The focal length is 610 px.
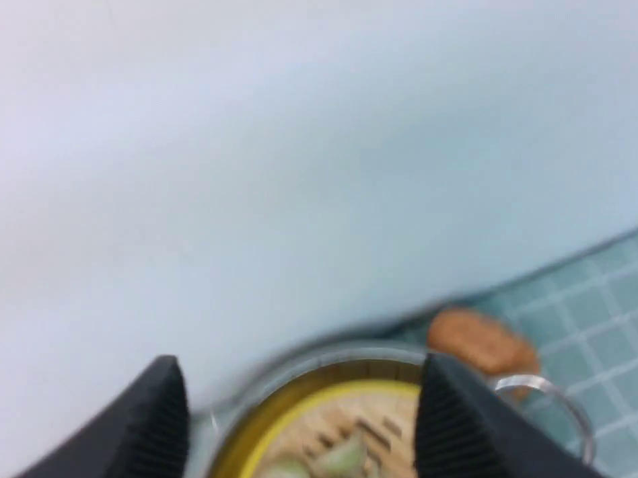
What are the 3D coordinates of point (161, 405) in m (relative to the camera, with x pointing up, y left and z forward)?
(-0.027, 0.025, 0.096)

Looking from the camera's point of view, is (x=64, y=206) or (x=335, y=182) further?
(x=335, y=182)

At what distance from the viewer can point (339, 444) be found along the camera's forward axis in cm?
42.8

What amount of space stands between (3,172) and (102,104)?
0.044m

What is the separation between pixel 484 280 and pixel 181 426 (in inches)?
18.12

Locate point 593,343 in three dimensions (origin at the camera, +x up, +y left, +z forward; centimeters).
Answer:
(-9.8, -25.5, 58.2)

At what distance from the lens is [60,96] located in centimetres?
19.7

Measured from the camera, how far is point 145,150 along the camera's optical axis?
9.22 inches

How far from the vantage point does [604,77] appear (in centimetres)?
33.5

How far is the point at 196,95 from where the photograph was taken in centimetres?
22.2

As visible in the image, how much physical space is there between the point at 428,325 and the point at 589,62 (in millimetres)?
294

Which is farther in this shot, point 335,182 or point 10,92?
point 335,182

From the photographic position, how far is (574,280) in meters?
0.616

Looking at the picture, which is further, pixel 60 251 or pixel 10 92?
pixel 60 251

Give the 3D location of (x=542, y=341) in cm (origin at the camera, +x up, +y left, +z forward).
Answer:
(-9.6, -20.7, 57.8)

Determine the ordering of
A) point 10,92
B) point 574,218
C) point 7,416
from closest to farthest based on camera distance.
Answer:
point 10,92 → point 7,416 → point 574,218

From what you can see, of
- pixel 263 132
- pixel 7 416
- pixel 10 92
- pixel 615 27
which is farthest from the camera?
pixel 7 416

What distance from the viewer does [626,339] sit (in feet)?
1.924

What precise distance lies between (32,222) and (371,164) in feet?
0.536

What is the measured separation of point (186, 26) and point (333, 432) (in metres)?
0.319

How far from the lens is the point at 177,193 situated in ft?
0.865

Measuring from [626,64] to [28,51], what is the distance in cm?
29.7

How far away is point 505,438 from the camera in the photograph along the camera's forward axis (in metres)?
0.085
